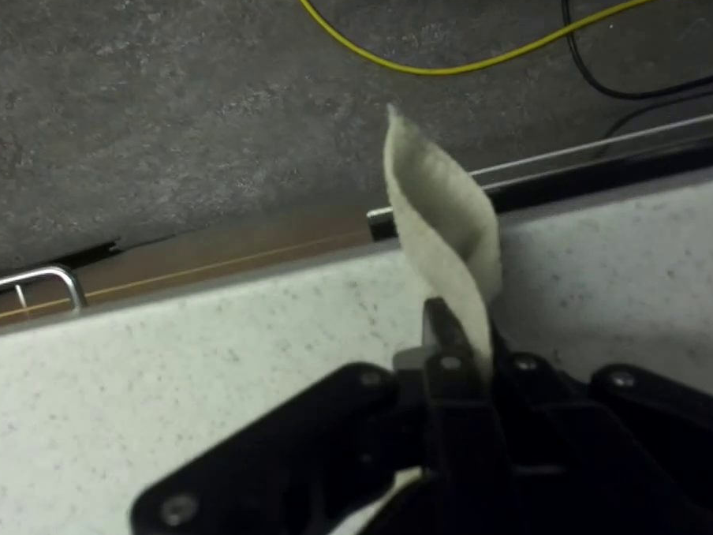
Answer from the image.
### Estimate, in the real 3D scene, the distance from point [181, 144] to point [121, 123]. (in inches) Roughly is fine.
6

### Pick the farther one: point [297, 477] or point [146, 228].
point [146, 228]

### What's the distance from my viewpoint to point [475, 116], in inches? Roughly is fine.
40

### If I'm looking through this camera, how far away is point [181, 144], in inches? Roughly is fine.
45

